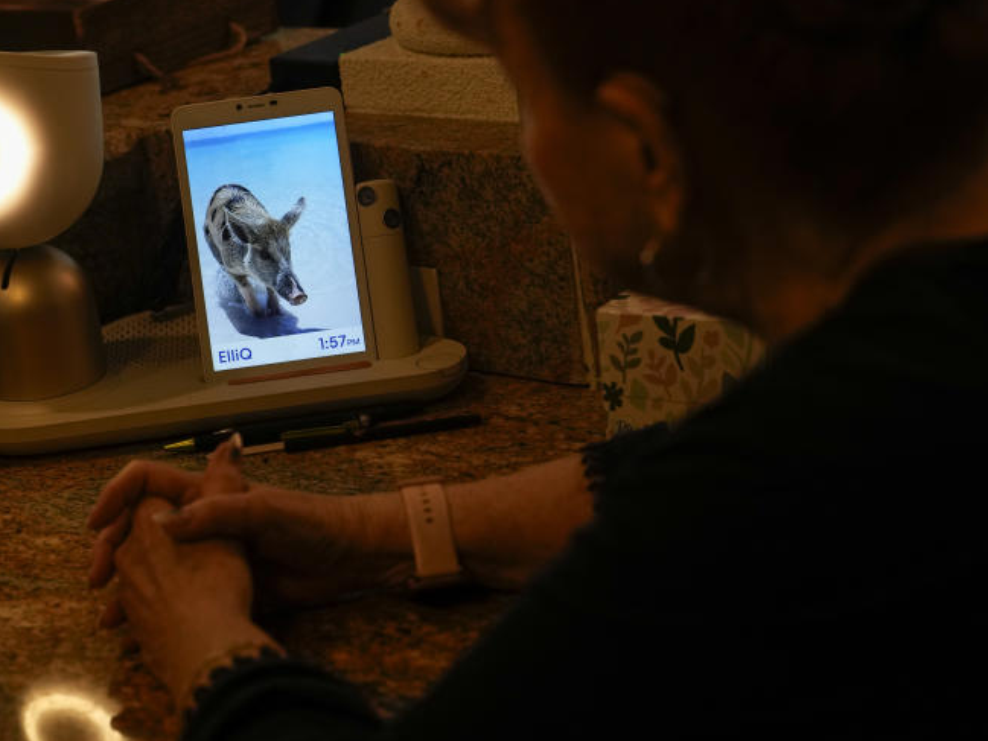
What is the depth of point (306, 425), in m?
1.415
